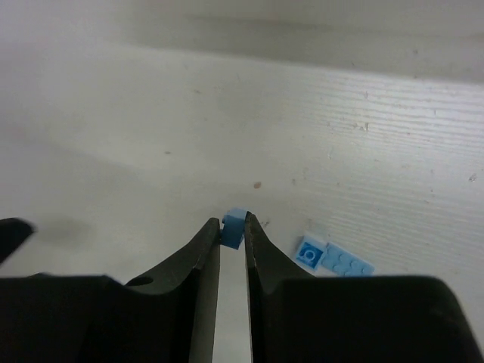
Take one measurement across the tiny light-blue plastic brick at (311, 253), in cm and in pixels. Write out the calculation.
True span ≈ 1.6 cm
Opposite edges: (299, 247), (322, 258)
Span in the image = sqrt((322 - 299)^2 + (258 - 247)^2) = 25 px
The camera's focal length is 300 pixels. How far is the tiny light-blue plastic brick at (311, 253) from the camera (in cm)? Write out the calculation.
Depth = focal length * true span / span in the image = 300 * 1.6 / 25 = 19.2 cm
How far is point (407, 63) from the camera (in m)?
0.18
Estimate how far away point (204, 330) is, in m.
0.09
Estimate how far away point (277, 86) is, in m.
0.20
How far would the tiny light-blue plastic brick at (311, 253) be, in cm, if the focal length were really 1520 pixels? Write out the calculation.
Depth = focal length * true span / span in the image = 1520 * 1.6 / 25 = 97.3 cm
